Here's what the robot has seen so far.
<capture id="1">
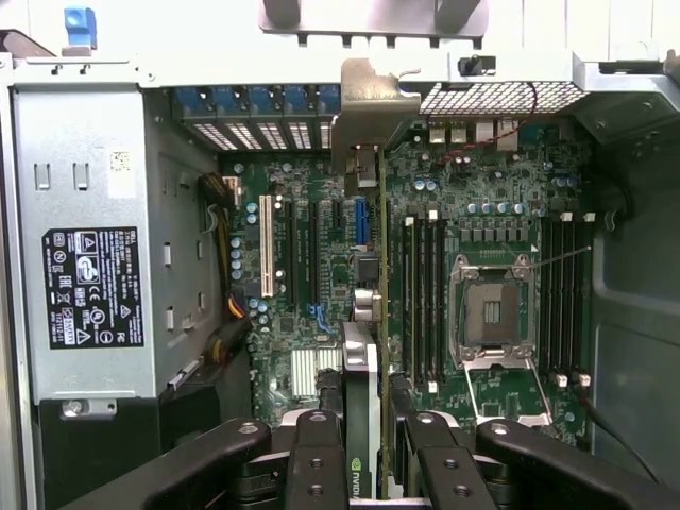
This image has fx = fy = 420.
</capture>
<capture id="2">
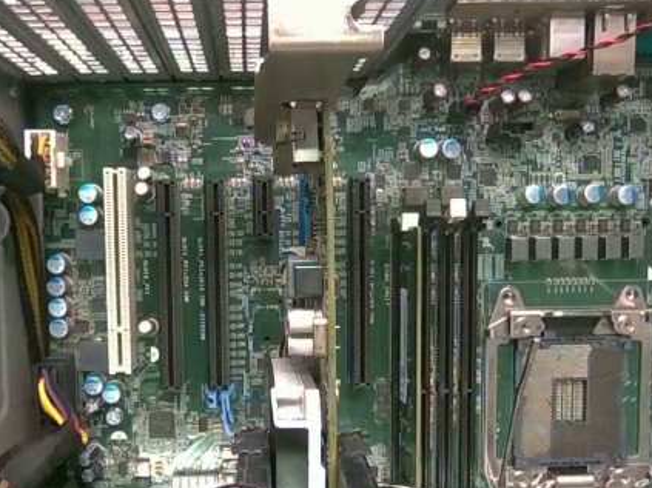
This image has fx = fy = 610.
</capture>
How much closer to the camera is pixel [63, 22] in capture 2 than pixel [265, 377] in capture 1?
0.190 metres
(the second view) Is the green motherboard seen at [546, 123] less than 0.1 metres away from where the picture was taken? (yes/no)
No
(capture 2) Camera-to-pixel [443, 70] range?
0.269 metres
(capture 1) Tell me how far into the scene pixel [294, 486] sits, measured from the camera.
0.076 metres
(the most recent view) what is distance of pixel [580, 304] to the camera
0.281 metres
